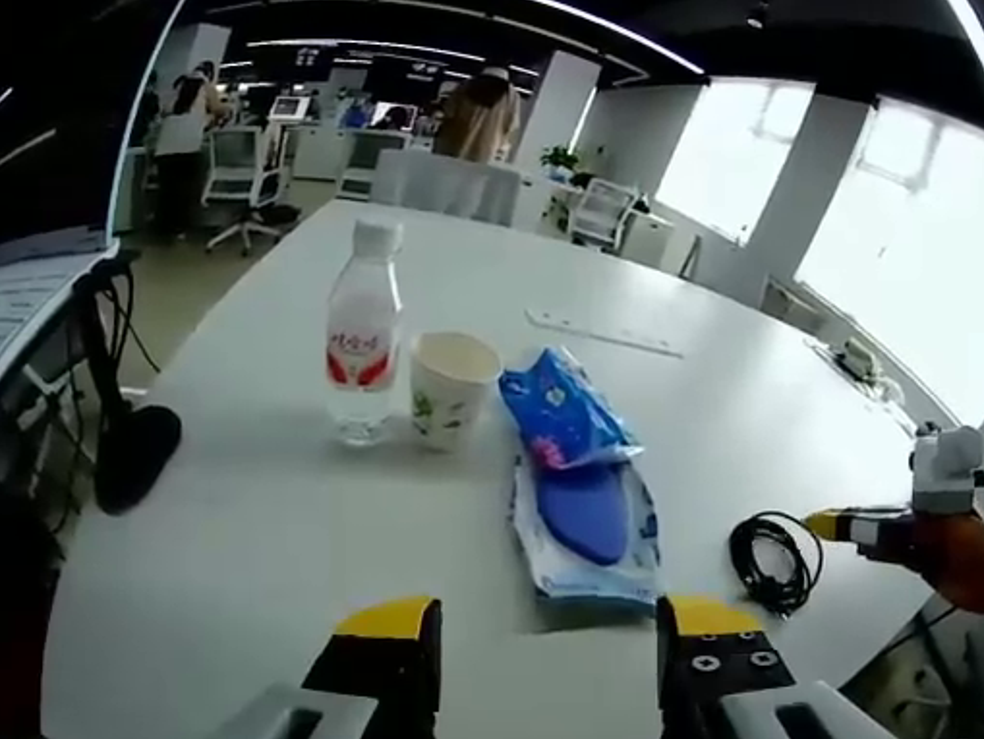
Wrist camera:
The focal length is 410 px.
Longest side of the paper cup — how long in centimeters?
Approximately 9.2cm

